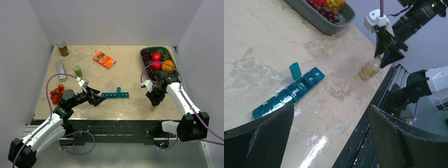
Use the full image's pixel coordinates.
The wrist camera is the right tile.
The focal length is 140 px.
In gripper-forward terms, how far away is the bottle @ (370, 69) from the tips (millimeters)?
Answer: 271 millimeters
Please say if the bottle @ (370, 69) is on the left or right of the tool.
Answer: right
